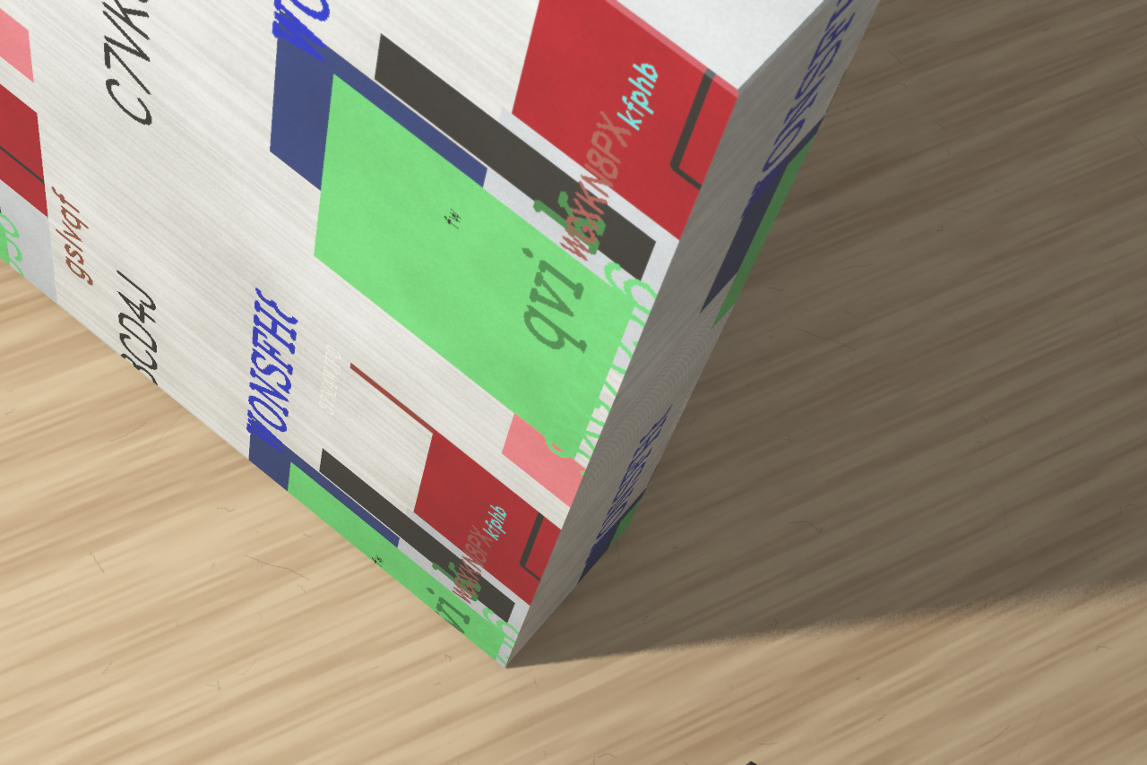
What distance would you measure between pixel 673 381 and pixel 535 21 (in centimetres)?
14.5

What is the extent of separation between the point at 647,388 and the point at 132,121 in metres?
0.136

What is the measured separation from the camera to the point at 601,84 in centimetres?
35.5

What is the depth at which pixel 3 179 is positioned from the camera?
561mm

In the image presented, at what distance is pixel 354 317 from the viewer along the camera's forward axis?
480 millimetres

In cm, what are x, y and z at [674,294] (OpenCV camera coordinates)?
(2.0, -1.7, 40.5)

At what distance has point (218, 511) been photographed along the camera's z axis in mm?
581

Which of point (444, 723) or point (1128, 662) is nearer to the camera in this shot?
point (444, 723)

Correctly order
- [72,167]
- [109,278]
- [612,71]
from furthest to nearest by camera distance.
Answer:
[109,278] → [72,167] → [612,71]

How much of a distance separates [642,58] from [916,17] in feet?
1.252

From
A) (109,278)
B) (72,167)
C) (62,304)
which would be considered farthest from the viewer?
(62,304)

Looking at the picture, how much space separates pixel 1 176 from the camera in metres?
0.560

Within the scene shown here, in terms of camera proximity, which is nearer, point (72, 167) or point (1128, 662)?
point (72, 167)

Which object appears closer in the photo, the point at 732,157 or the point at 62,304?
the point at 732,157

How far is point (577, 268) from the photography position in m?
0.401

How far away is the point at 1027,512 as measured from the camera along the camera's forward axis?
2.045ft

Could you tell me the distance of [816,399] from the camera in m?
0.629

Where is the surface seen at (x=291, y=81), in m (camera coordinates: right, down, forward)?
(-0.057, -0.061, 0.423)

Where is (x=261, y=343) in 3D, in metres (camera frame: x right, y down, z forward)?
(-0.078, -0.010, 0.525)

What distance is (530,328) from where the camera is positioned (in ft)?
1.410

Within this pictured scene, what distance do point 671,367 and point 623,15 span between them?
14.1 centimetres

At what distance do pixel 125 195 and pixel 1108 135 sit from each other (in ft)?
1.115

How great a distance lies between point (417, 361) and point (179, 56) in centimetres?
8.6
